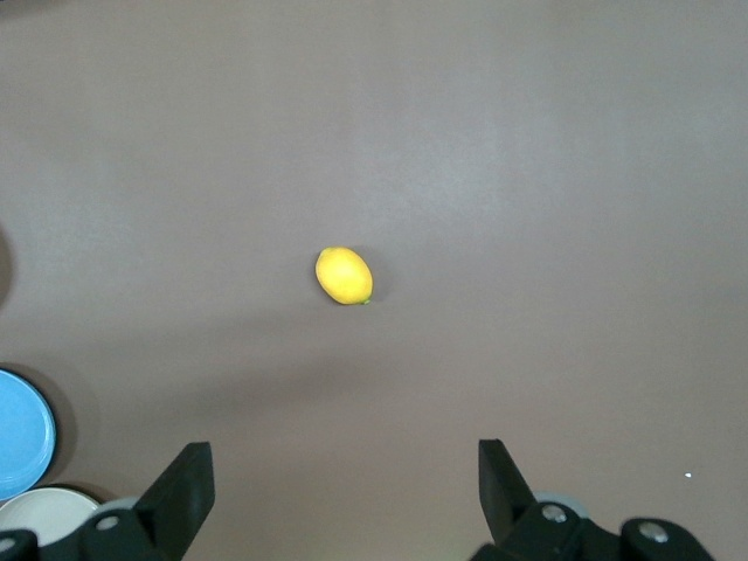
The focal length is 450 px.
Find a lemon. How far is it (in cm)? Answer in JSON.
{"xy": [344, 275], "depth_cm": 56.9}
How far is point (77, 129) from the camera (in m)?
0.609
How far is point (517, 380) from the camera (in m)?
0.644
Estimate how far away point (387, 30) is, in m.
0.589
